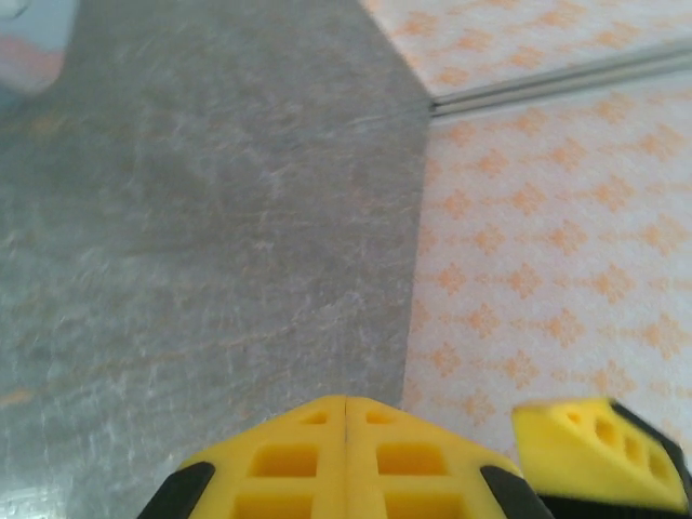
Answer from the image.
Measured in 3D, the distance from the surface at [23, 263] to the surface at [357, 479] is twenty-eight centimetres.
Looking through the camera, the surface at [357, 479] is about six centimetres away.
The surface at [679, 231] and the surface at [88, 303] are seventy-two centimetres apart.
